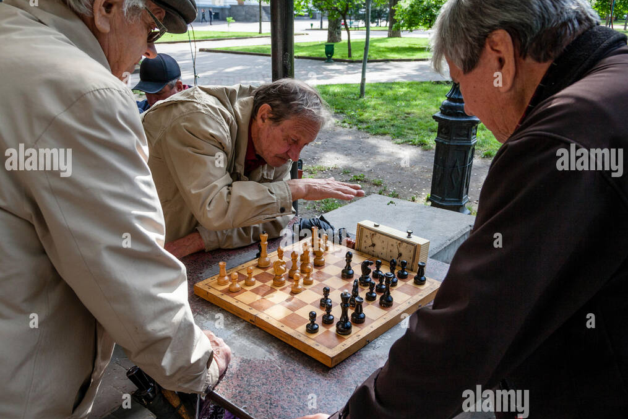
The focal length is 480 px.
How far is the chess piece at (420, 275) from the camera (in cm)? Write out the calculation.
Edge pixels: (420, 261), (420, 285)
Actual size ≈ 11.3 cm
Size in pixels = 285 - 261 = 24 px
Distance from the camera = focal length × actual size / size in pixels = 480 × 11.3 / 24 = 226.0 cm
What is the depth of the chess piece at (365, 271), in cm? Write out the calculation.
Edge pixels: (365, 260), (364, 286)
Actual size ≈ 12.6 cm
Size in pixels = √((365 - 364)² + (286 - 260)²) = 26 px
Distance from the camera = focal length × actual size / size in pixels = 480 × 12.6 / 26 = 232.6 cm
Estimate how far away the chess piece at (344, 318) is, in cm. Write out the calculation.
Edge pixels: (344, 291), (343, 335)
Actual size ≈ 17.5 cm
Size in pixels = √((344 - 343)² + (335 - 291)²) = 44 px
Distance from the camera = focal length × actual size / size in pixels = 480 × 17.5 / 44 = 190.9 cm
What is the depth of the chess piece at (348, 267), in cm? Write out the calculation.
Edge pixels: (347, 251), (347, 279)
Actual size ≈ 13.4 cm
Size in pixels = 279 - 251 = 28 px
Distance from the camera = focal length × actual size / size in pixels = 480 × 13.4 / 28 = 229.7 cm
